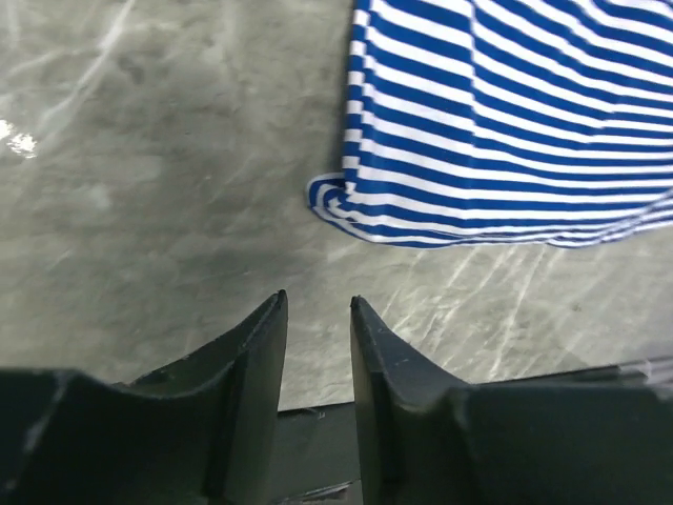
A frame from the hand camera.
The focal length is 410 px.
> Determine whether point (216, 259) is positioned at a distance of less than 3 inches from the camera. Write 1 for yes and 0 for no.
0
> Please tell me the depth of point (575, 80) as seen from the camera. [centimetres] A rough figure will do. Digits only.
21
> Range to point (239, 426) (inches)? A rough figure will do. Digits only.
3
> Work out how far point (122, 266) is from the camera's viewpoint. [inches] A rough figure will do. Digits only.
6
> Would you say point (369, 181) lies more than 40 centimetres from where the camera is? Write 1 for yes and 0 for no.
0
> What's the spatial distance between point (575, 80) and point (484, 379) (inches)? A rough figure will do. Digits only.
8
